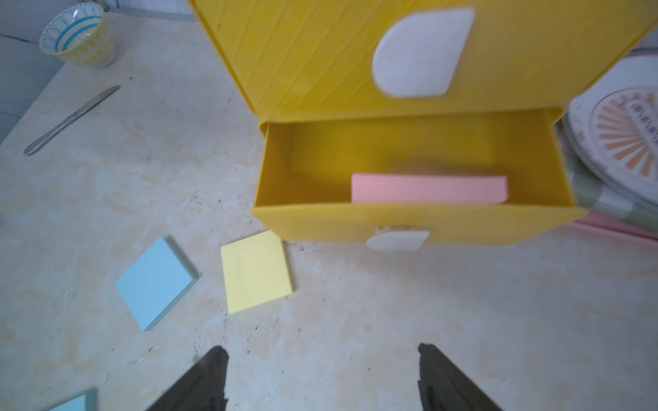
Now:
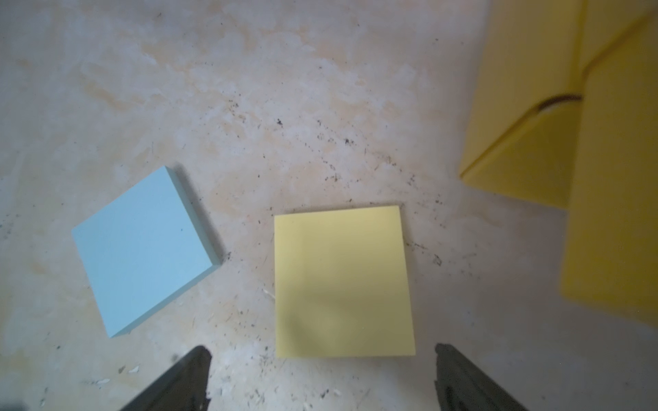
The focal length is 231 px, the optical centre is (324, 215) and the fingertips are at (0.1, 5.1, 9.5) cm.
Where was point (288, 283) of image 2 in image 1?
[231, 277]
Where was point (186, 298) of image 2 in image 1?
[181, 302]
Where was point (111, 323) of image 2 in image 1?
[142, 324]
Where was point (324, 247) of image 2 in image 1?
[246, 255]
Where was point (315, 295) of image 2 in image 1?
[244, 279]
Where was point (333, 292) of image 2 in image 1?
[253, 275]
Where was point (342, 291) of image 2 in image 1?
[257, 273]
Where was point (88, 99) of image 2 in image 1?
[113, 212]
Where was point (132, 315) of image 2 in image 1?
[153, 316]
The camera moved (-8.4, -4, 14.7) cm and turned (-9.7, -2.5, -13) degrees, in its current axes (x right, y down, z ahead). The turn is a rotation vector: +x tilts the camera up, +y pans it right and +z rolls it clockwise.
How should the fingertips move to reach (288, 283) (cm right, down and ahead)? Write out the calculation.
In image 1: (231, 277)
Lens distortion: small
Without the rotation = (231, 277) rotated by (9.7, 2.5, 13) degrees = (238, 216)
Disparity in y = 216 - 283 = -67 px
Pixels from centre = 216 - 215 = 1 px
Depth = (focal length * move down - pixels from centre * move ahead) / disparity = (231 * (-4) - 1 * 14.7) / (-67) = (-924 - 14.7) / (-67) = -938.7 / (-67) = 14.0 cm
Right of the camera: about -2.2 cm
Down from the camera: about 3.8 cm
Offset = (right, down, depth) - fingertips = (-2.2, 3.8, 14.0) - (0.1, 5.1, 9.5) = (-2.3, -1.3, 4.5) cm
Is that point where the fingertips would close? no
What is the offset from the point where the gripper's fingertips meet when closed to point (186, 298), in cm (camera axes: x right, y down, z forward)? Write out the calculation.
In image 1: (181, 302)
Lens distortion: small, but non-square pixels can throw off triangulation
Depth: about 14.7 cm
Right of the camera: about -8.8 cm
Down from the camera: about 4.9 cm
Offset = (right, down, depth) - fingertips = (-8.8, 4.9, 14.7) - (0.1, 5.1, 9.5) = (-8.9, -0.2, 5.2) cm
Is that point where the fingertips would close? no
